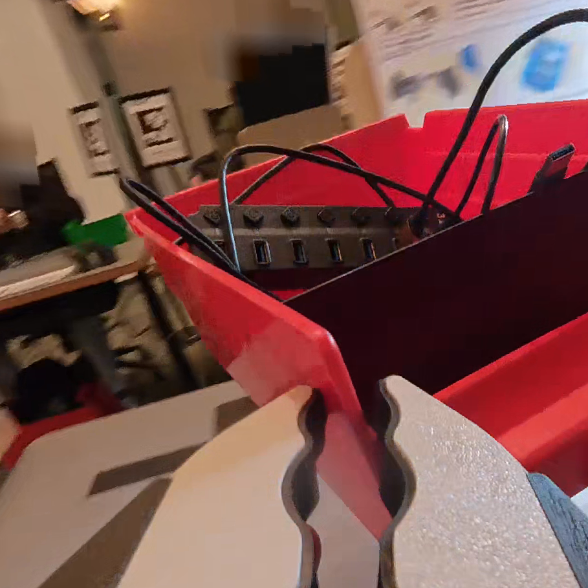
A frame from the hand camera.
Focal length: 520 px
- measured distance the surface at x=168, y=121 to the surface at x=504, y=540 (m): 2.92
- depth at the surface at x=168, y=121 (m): 2.82
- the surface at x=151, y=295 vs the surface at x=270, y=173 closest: surface at x=270, y=173
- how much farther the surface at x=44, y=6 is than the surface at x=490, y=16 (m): 3.90
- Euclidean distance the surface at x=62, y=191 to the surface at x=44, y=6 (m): 2.60
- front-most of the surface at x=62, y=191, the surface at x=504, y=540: surface at x=504, y=540
